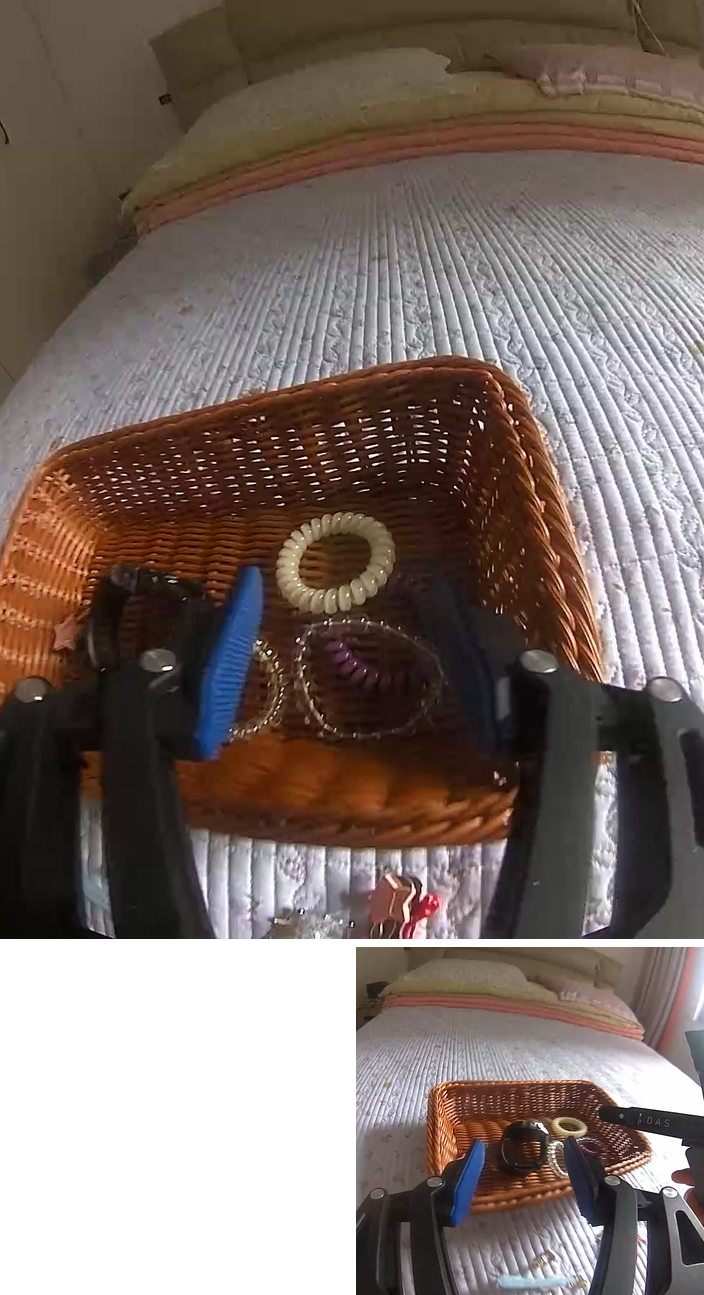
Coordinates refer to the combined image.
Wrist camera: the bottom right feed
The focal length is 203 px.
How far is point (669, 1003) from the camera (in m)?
1.449
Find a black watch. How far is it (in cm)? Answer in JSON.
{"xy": [522, 1151], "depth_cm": 23.6}
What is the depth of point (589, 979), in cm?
155.1
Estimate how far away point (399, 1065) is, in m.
0.388
